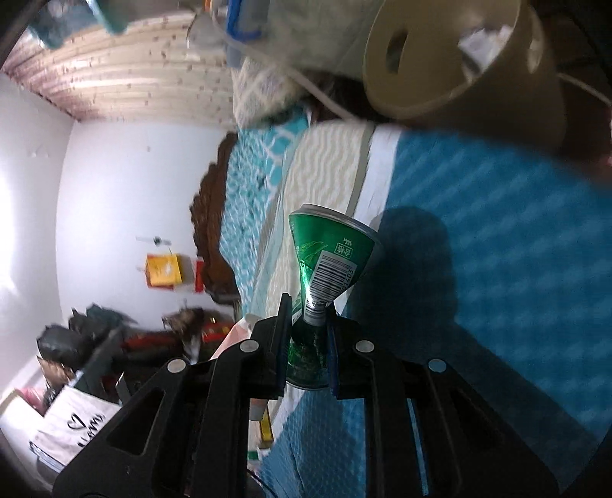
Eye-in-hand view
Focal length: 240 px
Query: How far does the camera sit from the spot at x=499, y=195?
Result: 0.067 metres
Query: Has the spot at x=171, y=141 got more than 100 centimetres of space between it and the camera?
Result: yes
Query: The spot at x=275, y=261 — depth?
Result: 0.555 metres
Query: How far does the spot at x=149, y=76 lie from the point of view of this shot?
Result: 1.110 metres
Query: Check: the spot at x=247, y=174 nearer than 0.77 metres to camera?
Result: no
